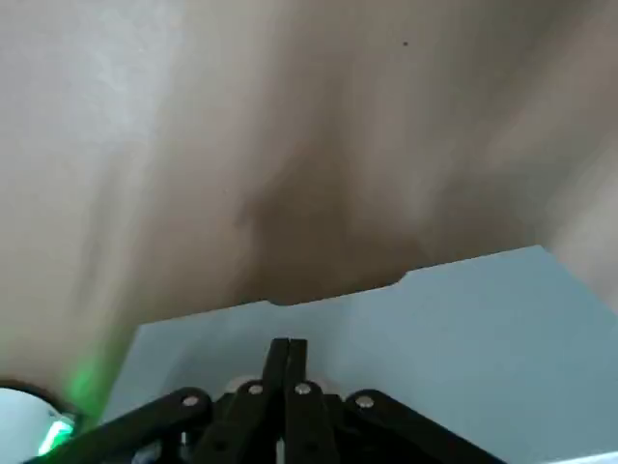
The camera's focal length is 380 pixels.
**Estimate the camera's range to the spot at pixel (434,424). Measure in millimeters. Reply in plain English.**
From where the picture was taken, the spot at pixel (434,424) is about 92 millimeters away.

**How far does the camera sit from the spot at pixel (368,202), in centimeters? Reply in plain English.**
The spot at pixel (368,202) appears at a camera distance of 42.1 centimeters.

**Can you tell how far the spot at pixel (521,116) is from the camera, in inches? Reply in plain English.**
The camera is separated from the spot at pixel (521,116) by 14.8 inches.

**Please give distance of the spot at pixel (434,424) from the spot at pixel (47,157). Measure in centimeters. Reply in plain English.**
The 3D distance between the spot at pixel (434,424) and the spot at pixel (47,157) comes to 41.5 centimeters.

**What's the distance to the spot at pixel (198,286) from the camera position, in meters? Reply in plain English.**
Relative to the camera, the spot at pixel (198,286) sits at a depth of 0.473 meters.

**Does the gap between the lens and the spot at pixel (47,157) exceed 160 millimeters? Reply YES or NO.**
YES.

